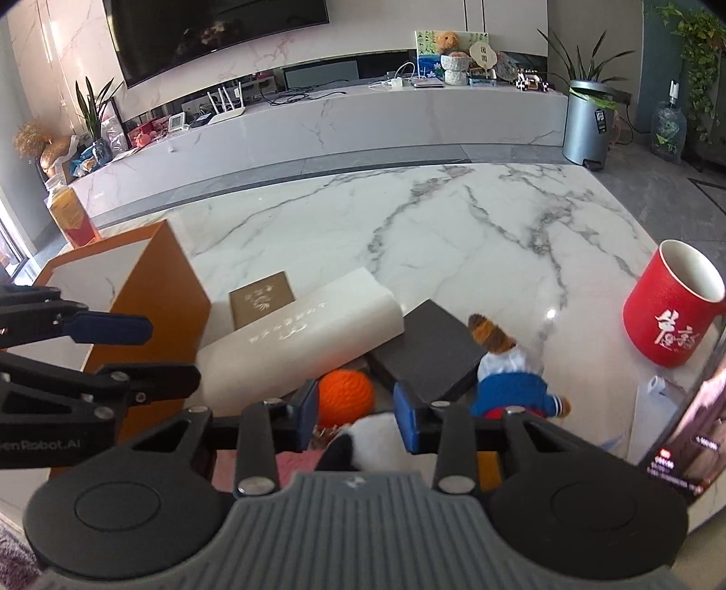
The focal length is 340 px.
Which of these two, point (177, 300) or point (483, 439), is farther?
point (177, 300)

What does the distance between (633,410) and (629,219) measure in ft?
1.06

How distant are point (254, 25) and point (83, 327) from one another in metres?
1.81

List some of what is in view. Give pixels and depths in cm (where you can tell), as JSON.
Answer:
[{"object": "black-and-white plush", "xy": [364, 437], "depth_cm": 16.3}, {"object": "orange crocheted ball", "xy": [345, 396], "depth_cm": 21.5}, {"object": "drink bottle", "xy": [70, 214]}, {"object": "brown box", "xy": [261, 302], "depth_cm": 28.8}, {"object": "standing phone", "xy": [692, 437]}, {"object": "red mug", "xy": [673, 309]}]

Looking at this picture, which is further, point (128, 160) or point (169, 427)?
point (128, 160)

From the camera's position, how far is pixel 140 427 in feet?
0.67

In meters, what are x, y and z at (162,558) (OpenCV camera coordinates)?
(-0.030, 0.039, 0.032)

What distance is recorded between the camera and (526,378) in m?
0.19

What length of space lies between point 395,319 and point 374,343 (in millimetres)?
23

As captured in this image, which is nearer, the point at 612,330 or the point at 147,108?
the point at 612,330

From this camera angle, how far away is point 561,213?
15.91 inches

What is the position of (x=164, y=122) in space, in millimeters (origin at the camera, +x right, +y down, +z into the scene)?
(-1216, -1078, 1647)

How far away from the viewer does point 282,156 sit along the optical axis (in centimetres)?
164.2

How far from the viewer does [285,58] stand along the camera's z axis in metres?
1.47

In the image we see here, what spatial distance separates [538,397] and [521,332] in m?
0.11

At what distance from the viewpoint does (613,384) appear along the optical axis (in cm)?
22.8

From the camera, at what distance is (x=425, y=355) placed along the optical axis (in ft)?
0.79

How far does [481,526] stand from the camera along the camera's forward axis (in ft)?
0.14
